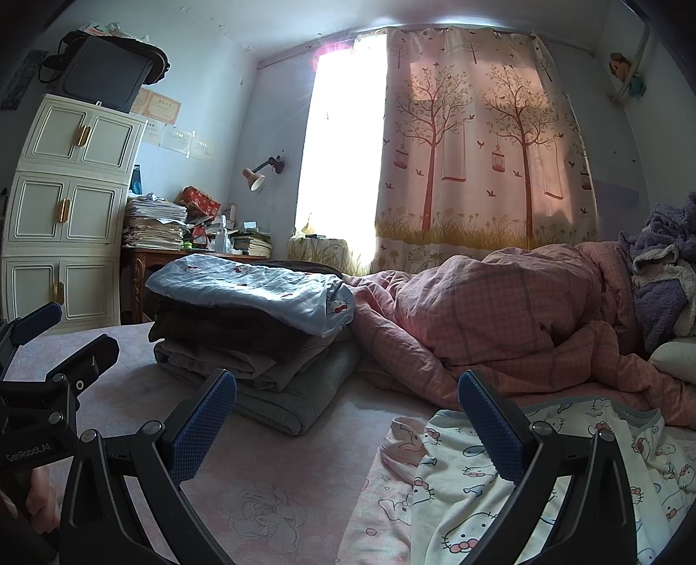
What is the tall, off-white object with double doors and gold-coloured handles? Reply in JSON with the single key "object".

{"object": "cabinet"}

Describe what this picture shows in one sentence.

A gripper is held over a bed with folded clothes, cartoon-print fabric and a rumpled quilt on it, in a bedroom with a cabinet, a cluttered desk and a curtained window.

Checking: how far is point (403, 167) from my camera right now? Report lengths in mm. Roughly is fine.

Maybe 1277mm.

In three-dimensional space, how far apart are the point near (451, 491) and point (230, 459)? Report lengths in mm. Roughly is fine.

Around 201mm.

